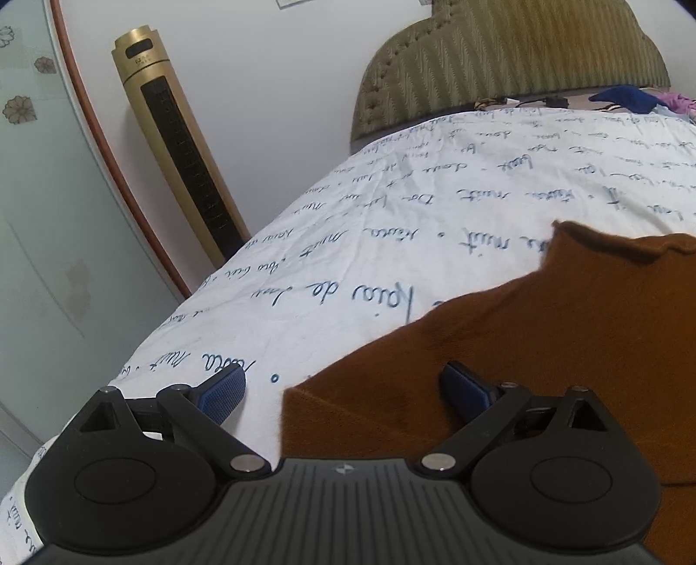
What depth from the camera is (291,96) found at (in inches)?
33.18

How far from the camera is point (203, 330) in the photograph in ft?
0.706

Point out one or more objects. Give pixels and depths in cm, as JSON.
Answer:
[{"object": "olive padded headboard", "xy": [513, 65], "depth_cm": 82.3}, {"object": "small brown garment", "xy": [543, 330], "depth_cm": 13.0}, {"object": "gold tower fan", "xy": [182, 147], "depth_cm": 64.7}]

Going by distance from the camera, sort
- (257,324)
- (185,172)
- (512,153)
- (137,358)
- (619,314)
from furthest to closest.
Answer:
(185,172), (512,153), (137,358), (257,324), (619,314)

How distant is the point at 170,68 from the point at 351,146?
58.9 cm

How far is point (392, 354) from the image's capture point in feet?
0.491

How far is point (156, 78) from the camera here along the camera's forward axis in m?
0.549

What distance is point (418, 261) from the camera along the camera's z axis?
0.203 meters

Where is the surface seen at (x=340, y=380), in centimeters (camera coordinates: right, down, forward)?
(-0.2, 4.1, 14.5)

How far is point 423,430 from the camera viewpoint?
114 millimetres

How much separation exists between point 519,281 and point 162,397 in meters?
0.170

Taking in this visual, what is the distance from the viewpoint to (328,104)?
0.873m

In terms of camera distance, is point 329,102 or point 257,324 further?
point 329,102

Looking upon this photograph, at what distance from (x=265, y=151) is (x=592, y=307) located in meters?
0.972

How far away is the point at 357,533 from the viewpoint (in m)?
0.043

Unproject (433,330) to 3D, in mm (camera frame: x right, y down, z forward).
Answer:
(43, 19, 154)

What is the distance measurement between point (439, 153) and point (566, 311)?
0.278 metres

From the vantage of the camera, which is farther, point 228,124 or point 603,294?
point 228,124
